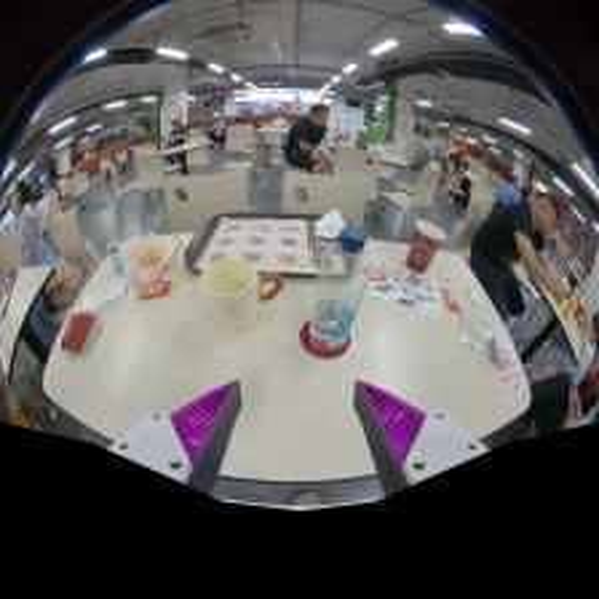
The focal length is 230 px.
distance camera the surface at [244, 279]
15.7 in
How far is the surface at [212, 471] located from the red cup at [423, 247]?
23.4 in
